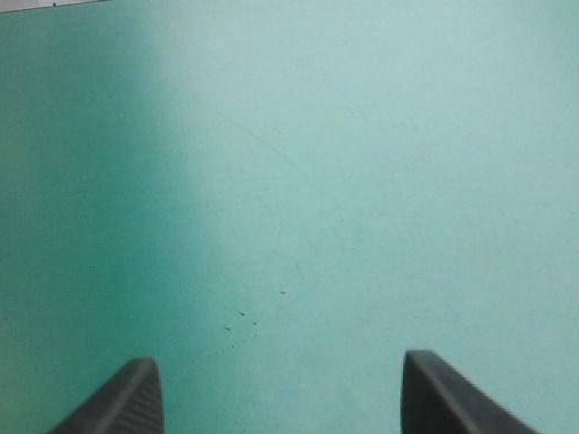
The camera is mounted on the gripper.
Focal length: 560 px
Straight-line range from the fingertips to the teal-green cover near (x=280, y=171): 31.3 cm.
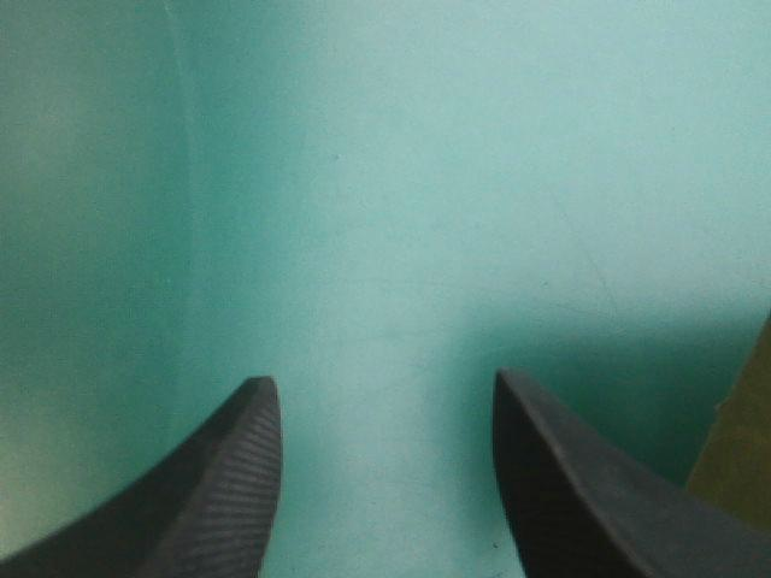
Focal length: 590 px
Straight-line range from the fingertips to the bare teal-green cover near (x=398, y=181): 24.5 cm.
